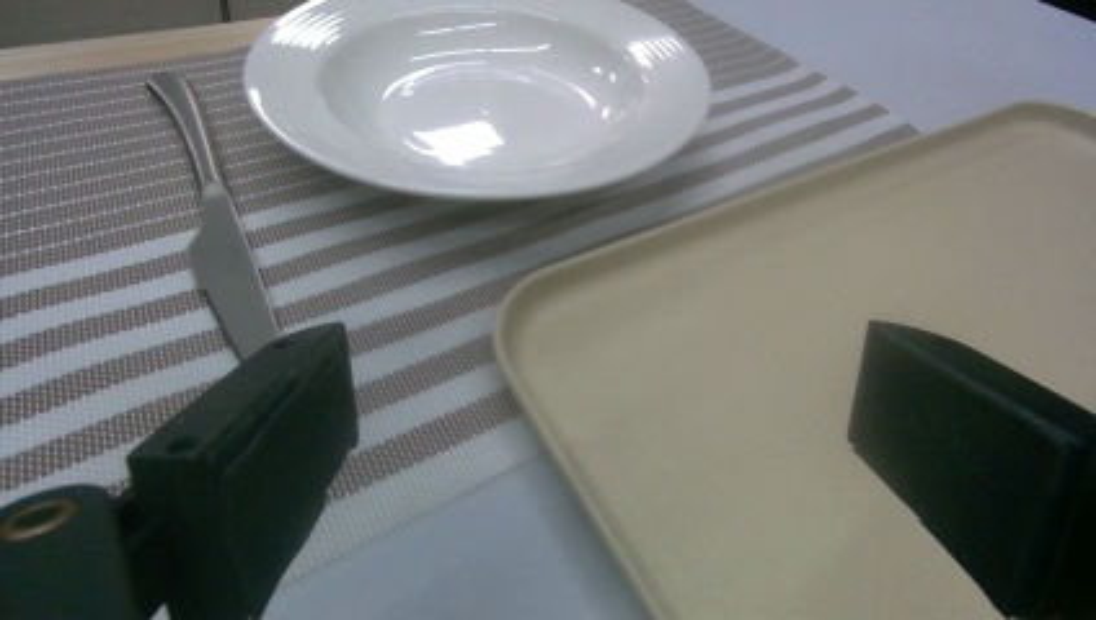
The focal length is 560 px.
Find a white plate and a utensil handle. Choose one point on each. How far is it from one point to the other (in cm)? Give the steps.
White plate: pixel (497, 99), depth ≈ 29.1 cm
Utensil handle: pixel (169, 86), depth ≈ 27.9 cm
Offset in the image plane ≈ 16.4 cm
Depth offset = 29.1 - 27.9 = 1.2 cm
Distance = √(offset in the image plane² + depth offset²) = √(16.4² + 1.2²) = 16.4 cm
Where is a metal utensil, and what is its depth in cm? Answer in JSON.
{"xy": [223, 262], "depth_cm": 20.7}
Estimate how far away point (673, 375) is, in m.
0.191
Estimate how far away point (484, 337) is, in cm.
19.8
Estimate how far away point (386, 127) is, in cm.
26.8
